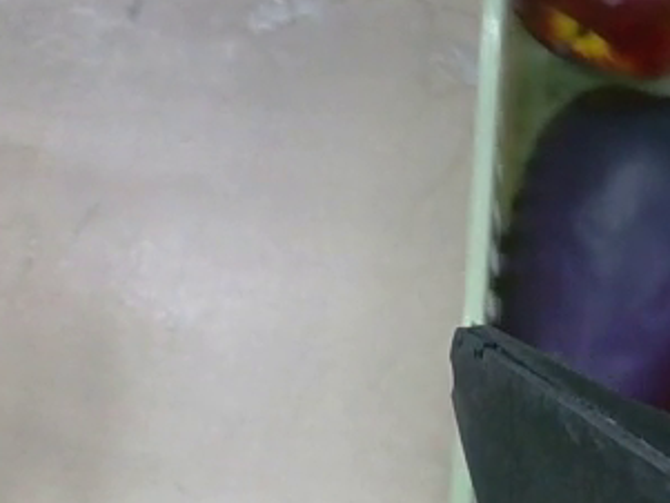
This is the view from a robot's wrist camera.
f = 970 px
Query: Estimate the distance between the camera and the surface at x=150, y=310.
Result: 38.9 cm
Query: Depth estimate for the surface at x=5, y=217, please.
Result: 40.2 cm
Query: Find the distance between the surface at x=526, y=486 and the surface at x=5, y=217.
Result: 32.5 cm
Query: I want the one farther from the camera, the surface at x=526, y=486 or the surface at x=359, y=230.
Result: The surface at x=359, y=230
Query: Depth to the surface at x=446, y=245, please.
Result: 37.6 cm
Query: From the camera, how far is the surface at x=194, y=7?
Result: 40.1 cm
